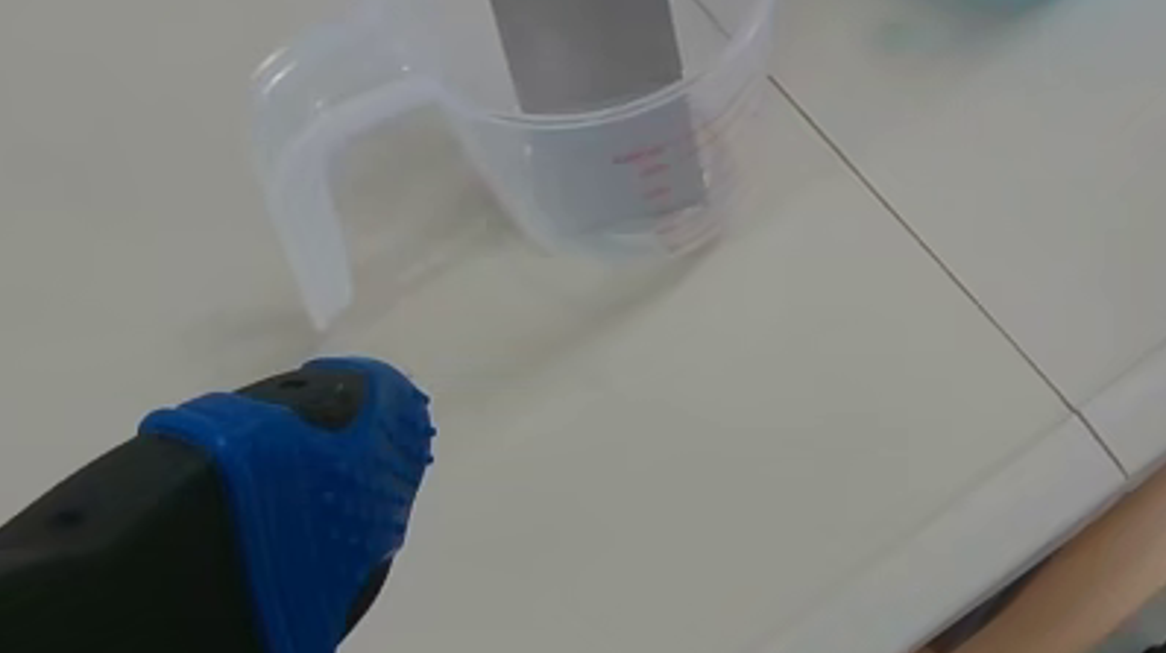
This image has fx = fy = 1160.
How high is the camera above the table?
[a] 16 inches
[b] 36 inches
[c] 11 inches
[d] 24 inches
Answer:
[c] 11 inches
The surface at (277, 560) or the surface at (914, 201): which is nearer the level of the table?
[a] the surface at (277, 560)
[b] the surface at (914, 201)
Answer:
[b] the surface at (914, 201)
